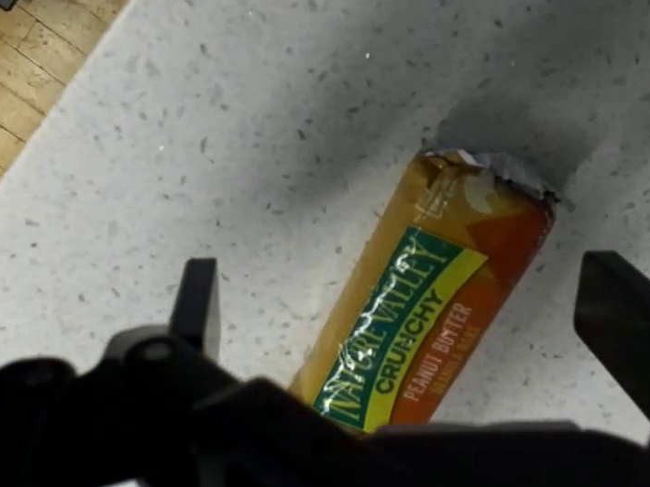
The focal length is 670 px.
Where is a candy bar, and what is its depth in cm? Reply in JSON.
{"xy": [413, 312], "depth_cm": 19.2}
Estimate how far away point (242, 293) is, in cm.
21.5
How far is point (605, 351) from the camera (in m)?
0.150
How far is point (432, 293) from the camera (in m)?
0.190
